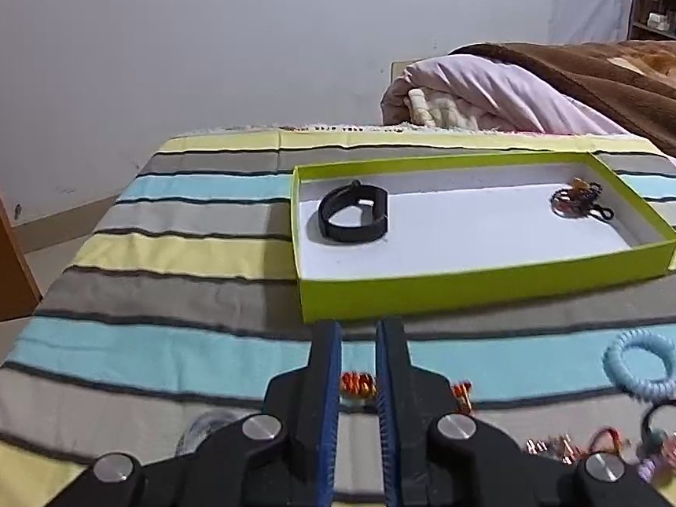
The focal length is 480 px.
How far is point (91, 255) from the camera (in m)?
0.337
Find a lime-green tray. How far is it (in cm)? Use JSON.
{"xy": [478, 232], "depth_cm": 36.7}
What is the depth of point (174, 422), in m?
0.221
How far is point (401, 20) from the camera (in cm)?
147.5
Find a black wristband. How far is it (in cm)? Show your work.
Pixel: (355, 193)
Edge pixels: (317, 211), (386, 211)
Size in pixels = 386 - 317 = 69 px
Physical size ≈ 5.3 cm
Distance from the camera = focal length × physical size / size in pixels = 480 × 5.3 / 69 = 36.9 cm
